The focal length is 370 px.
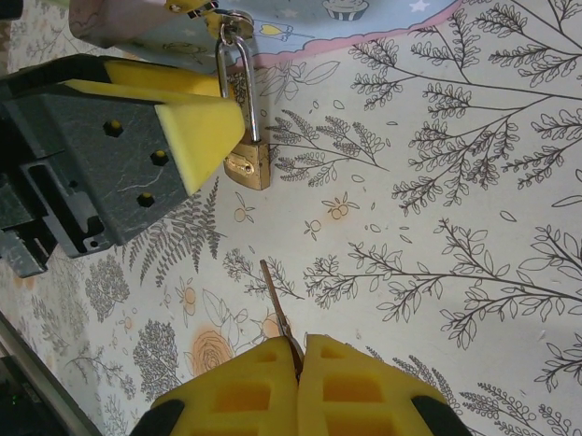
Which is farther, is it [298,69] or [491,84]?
[298,69]

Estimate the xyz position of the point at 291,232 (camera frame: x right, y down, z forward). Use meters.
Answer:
(0.000, 0.007, 0.185)

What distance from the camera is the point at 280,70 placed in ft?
0.636

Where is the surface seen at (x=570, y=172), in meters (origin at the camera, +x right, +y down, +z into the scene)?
(0.090, -0.015, 0.116)

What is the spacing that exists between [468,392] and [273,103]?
0.160m

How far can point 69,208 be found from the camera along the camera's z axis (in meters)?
0.138

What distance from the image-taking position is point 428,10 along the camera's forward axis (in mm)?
136

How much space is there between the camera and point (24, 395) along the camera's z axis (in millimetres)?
389

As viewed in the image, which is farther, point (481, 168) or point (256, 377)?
point (481, 168)

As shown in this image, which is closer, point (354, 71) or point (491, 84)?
point (491, 84)

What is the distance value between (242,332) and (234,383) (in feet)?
0.448

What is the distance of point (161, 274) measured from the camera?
254mm

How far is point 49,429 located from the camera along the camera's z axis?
0.349 metres

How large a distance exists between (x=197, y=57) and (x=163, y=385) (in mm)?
210

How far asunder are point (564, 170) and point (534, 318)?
0.163 feet

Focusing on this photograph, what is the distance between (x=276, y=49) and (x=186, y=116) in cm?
7.4

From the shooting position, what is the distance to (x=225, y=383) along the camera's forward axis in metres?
0.070

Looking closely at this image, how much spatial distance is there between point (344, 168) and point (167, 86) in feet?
0.319

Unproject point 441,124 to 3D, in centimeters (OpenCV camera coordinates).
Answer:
(5.9, -3.6, 14.2)

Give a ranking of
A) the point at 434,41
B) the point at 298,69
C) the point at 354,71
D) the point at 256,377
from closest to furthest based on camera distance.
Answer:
the point at 256,377, the point at 434,41, the point at 354,71, the point at 298,69

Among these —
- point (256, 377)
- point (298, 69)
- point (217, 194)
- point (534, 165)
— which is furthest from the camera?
point (217, 194)

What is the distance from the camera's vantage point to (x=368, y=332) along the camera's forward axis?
156 mm

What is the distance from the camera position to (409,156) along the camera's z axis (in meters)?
0.149
